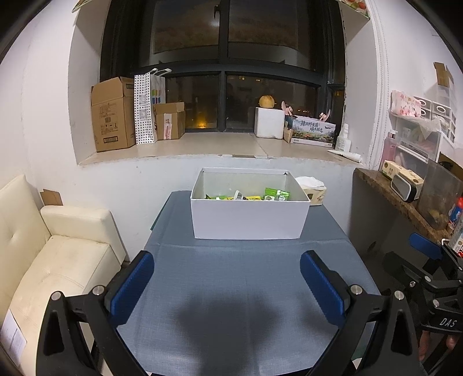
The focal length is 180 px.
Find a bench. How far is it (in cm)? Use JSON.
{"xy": [231, 289], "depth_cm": 32.8}
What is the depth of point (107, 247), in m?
0.740
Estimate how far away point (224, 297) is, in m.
0.311
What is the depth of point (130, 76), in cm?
89.2
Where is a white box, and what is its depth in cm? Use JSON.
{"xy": [248, 219], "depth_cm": 41.8}
